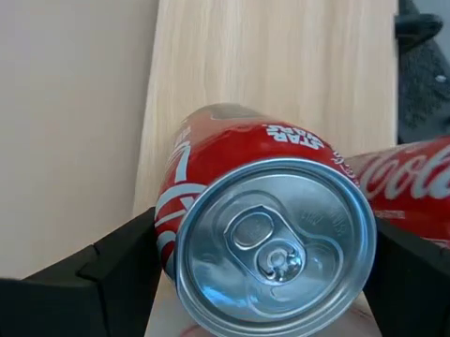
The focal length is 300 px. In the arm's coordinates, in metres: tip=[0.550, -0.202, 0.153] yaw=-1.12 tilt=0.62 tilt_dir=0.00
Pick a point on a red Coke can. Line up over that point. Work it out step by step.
Red Coke can: at (265, 225)
Spot straight below the gripper: (258, 221)
Offset right in the picture ~ -0.010 m (measured in the arm's xy plane; from this camera angle, the point appears right of the landing spot)
Offset up in the picture ~ -0.002 m
Picture right, in the arm's axes = (cos(yaw), sin(yaw)) = (cos(-1.12), sin(-1.12)) = (0.436, -0.900)
Picture up, in the arm's axes = (-sin(yaw), cos(yaw)) = (0.900, 0.436)
Move = offset right * picture right + offset up * picture up = -0.010 * (0.436, -0.900) + (-0.002) * (0.900, 0.436) = (-0.006, 0.008) m
Goal = tip + move = (0.550, -0.202) + (-0.006, 0.008) = (0.544, -0.194) m
Length of the move = sqrt((-0.006)**2 + 0.008**2) = 0.010 m
Lined up before moving (within 0.02 m)? 0.010 < 0.02, so yes
